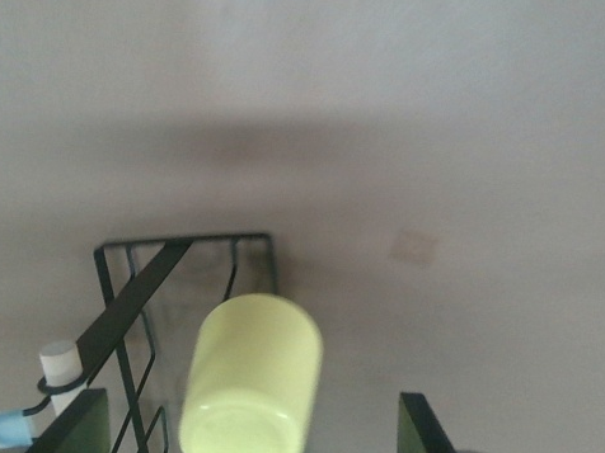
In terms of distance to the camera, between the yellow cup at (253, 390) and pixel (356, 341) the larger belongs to pixel (356, 341).
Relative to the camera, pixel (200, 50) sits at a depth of 31.5 cm.
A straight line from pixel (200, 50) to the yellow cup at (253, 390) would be 21.7 cm long.
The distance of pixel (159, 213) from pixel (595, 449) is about 38.1 cm.
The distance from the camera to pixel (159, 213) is 35.0 cm.
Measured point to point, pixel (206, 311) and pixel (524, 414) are 25.7 cm apart.
